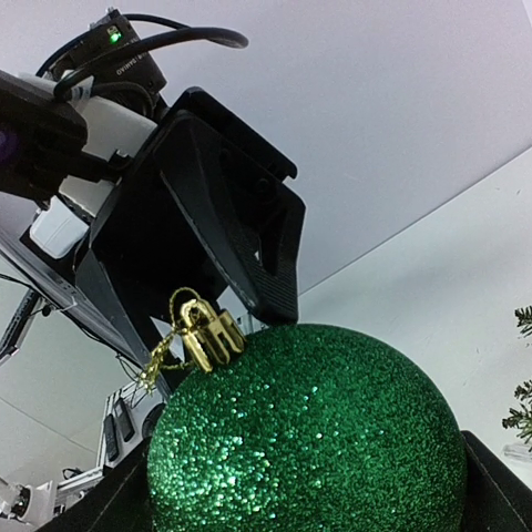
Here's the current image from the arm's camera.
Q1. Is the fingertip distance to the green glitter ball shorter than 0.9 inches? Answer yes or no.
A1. No

